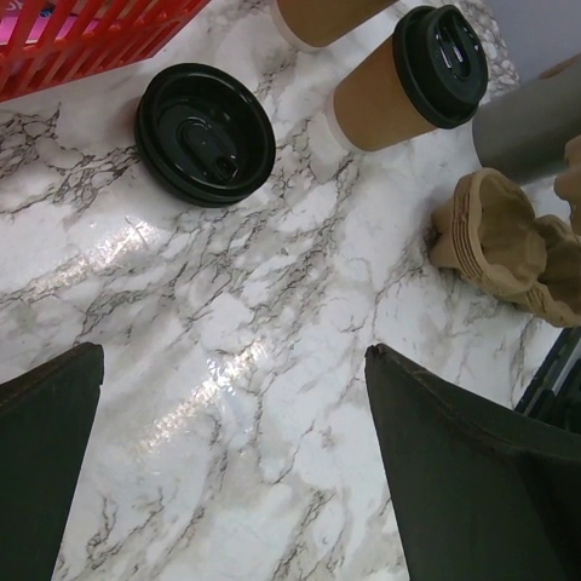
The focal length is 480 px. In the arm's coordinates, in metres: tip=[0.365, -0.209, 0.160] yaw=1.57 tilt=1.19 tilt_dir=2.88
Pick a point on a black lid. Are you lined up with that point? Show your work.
Black lid: at (205, 132)
Where the gripper would land if it went straight down: (103, 380)
Offset right in the image ≈ 0.048 m
Offset up in the image ≈ 0.160 m
Image right, in the arm's axes = (cos(yaw), sin(yaw)) = (cos(1.57), sin(1.57)) = (0.001, 1.000)
Image up, in the arm's axes = (-sin(yaw), cos(yaw)) = (-1.000, 0.001)
Move = offset right · image right + offset up · image up = 0.048 · (0.001, 1.000) + 0.160 · (-1.000, 0.001) = (-0.160, 0.048) m
Goal = tip + move = (0.365, -0.209) + (-0.160, 0.048) = (0.205, -0.161) m
Distance to move = √((-0.160)² + 0.048²) = 0.167 m
Lined up (within 0.02 m)? 0.167 ≥ 0.02, so no
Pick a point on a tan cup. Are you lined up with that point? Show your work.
Tan cup: at (312, 24)
Where the gripper would land if it went straight down: (103, 380)
Offset right in the image ≈ 0.130 m
Offset up in the image ≈ 0.273 m
Image right, in the arm's axes = (cos(yaw), sin(yaw)) = (cos(1.57), sin(1.57)) = (0.001, 1.000)
Image up, in the arm's axes = (-sin(yaw), cos(yaw)) = (-1.000, 0.001)
Move = offset right · image right + offset up · image up = 0.130 · (0.001, 1.000) + 0.273 · (-1.000, 0.001) = (-0.273, 0.130) m
Goal = tip + move = (0.365, -0.209) + (-0.273, 0.130) = (0.092, -0.079) m
Distance to move = √((-0.273)² + 0.130²) = 0.302 m
Lined up (within 0.02 m)? 0.302 ≥ 0.02, so no
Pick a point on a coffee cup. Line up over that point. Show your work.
Coffee cup: at (420, 85)
Where the gripper would land if it went straight down: (103, 380)
Offset right in the image ≈ 0.171 m
Offset up in the image ≈ 0.197 m
Image right, in the arm's axes = (cos(yaw), sin(yaw)) = (cos(1.57), sin(1.57)) = (0.001, 1.000)
Image up, in the arm's axes = (-sin(yaw), cos(yaw)) = (-1.000, 0.001)
Move = offset right · image right + offset up · image up = 0.171 · (0.001, 1.000) + 0.197 · (-1.000, 0.001) = (-0.197, 0.171) m
Goal = tip + move = (0.365, -0.209) + (-0.197, 0.171) = (0.168, -0.038) m
Distance to move = √((-0.197)² + 0.171²) = 0.261 m
Lined up to begin with (within 0.02 m)? 0.261 ≥ 0.02, so no
